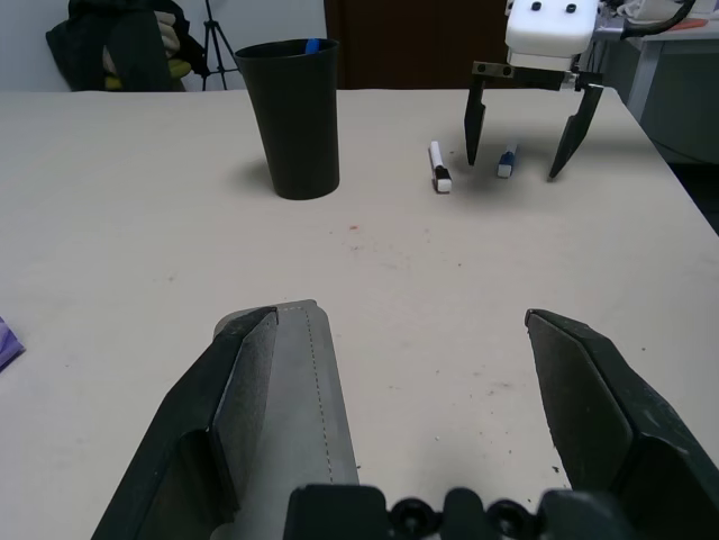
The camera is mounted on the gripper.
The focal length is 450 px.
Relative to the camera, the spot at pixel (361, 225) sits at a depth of 0.343m.
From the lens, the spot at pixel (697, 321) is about 0.230m away.
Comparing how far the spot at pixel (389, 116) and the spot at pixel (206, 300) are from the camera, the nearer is the spot at pixel (206, 300).
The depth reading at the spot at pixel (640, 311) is 0.240m.
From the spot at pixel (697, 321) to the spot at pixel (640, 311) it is 0.026m.
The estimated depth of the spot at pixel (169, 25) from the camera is 1.621m.
